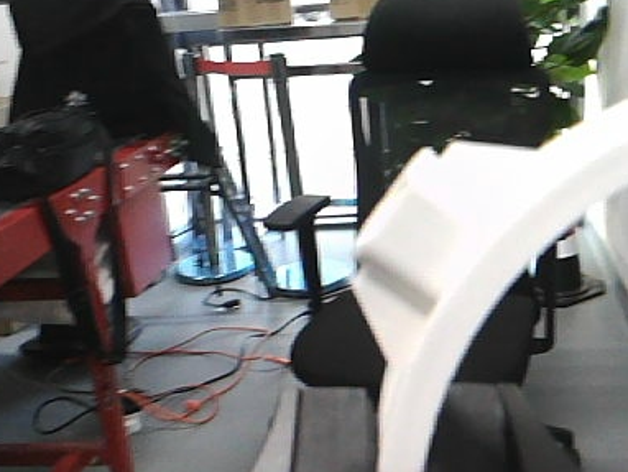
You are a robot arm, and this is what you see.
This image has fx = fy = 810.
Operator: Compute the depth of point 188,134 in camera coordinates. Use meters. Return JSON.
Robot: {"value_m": 2.175}
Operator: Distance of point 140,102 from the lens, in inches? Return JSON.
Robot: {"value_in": 79.7}
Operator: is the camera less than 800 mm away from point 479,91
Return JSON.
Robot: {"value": false}
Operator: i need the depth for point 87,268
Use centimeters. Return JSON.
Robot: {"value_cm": 171.5}
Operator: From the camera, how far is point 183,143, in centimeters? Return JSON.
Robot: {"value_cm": 218.7}
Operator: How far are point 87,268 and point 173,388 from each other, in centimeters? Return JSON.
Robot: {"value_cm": 74.8}
